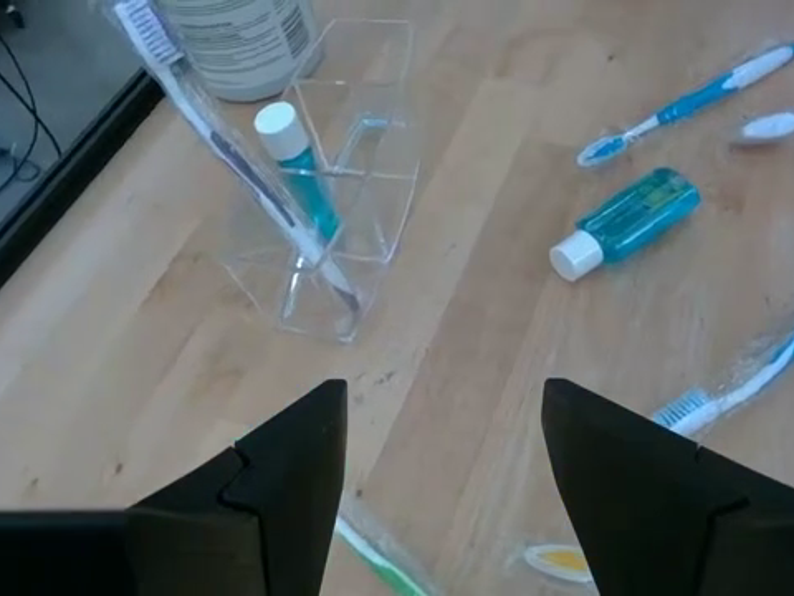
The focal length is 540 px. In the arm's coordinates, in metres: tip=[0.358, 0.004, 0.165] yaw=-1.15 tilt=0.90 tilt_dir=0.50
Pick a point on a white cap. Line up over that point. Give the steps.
White cap: pixel (578, 250)
Where the gripper would land: (454, 527)
Error right in the picture ≈ 0.076 m
Error up in the picture ≈ 0.136 m
Picture right, in the arm's axes = (cos(yaw), sin(yaw)) = (cos(-1.15), sin(-1.15)) = (0.408, -0.913)
Picture up, in the arm's axes = (-sin(yaw), cos(yaw)) = (0.913, 0.408)
Move = error right × picture right + error up × picture up = 0.076 × (0.408, -0.913) + 0.136 × (0.913, 0.408) = (0.155, -0.014) m
Goal = tip + move = (0.358, 0.004) + (0.155, -0.014) = (0.513, -0.010) m
Distance to move = √(0.155² + (-0.014)²) = 0.156 m
Lined up to begin with (within 0.02 m)? 0.156 ≥ 0.02, so no
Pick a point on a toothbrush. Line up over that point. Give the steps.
Toothbrush: pixel (736, 80)
Where the gripper would land: (454, 527)
Error right in the picture ≈ 0.204 m
Error up in the picture ≈ 0.267 m
Picture right, in the arm's axes = (cos(yaw), sin(yaw)) = (cos(-1.15), sin(-1.15)) = (0.408, -0.913)
Picture up, in the arm's axes = (-sin(yaw), cos(yaw)) = (0.913, 0.408)
Move = error right × picture right + error up × picture up = 0.204 × (0.408, -0.913) + 0.267 × (0.913, 0.408) = (0.327, -0.077) m
Goal = tip + move = (0.358, 0.004) + (0.327, -0.077) = (0.685, -0.073) m
Distance to move = √(0.327² + (-0.077)²) = 0.336 m
Lined up to begin with (within 0.02 m)? 0.336 ≥ 0.02, so no
